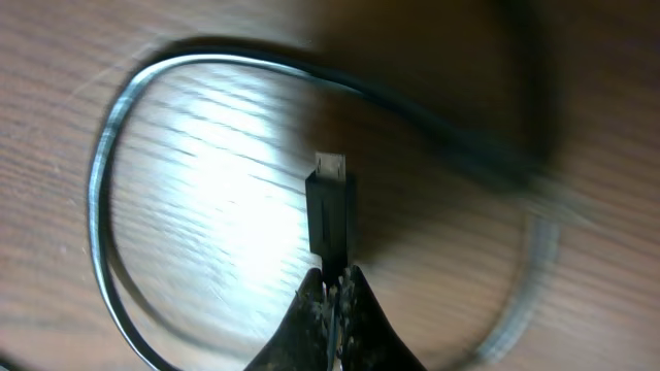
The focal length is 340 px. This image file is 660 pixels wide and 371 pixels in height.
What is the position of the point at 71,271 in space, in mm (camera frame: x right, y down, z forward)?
(-92, 31, 119)

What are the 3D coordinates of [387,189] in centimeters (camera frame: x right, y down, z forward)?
(1.7, 0.1, 9.5)

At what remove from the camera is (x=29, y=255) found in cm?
11.7

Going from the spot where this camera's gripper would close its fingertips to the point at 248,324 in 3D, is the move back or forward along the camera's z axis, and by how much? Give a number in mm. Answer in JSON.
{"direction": "forward", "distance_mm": 32}

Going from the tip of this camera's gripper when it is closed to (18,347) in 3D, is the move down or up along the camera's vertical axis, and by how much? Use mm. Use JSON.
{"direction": "down", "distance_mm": 36}

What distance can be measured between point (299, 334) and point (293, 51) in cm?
6.2

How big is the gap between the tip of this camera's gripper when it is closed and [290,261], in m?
0.022

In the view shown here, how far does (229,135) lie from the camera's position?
9.0 centimetres

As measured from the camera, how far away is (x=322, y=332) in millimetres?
65

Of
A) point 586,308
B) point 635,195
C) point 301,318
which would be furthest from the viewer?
point 586,308

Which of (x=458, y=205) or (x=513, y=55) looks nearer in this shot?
(x=513, y=55)

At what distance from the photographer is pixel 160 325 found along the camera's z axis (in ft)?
0.427

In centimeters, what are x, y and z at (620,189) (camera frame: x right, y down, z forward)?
(8.1, 0.1, 9.1)

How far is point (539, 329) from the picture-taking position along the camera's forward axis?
0.391 ft

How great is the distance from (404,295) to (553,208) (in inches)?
2.09

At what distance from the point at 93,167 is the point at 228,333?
0.254 feet

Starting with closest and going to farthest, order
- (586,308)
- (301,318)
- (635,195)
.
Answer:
(301,318), (635,195), (586,308)

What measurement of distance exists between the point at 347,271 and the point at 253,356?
72 mm

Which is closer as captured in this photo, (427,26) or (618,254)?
(427,26)

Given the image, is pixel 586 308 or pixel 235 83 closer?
pixel 235 83

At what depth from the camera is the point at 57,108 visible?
9.0cm

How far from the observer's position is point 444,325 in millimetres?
121

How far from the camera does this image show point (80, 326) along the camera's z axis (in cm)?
13.4

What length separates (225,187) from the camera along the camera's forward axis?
0.322ft

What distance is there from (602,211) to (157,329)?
0.159 m

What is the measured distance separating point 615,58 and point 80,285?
0.579 feet

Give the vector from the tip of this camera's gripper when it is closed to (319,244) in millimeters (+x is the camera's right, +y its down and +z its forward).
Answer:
(-2, -17, 1)
